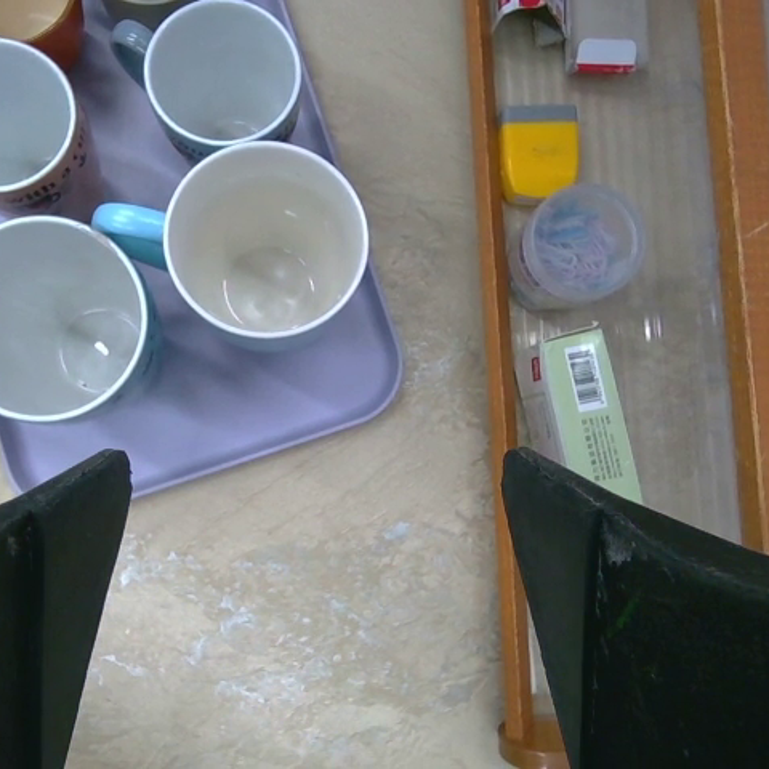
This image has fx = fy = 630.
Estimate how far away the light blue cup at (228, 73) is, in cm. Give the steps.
Physical span ≈ 6.9 cm
Endpoints: (146, 91), (298, 58)
Span in the image = √((298 - 146)² + (91 - 58)²) = 156 px
Distance = focal length · physical span / span in the image = 630 · 6.9 / 156 = 27.9 cm
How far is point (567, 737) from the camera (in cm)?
11.2
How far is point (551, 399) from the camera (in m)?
0.31
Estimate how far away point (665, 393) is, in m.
0.37
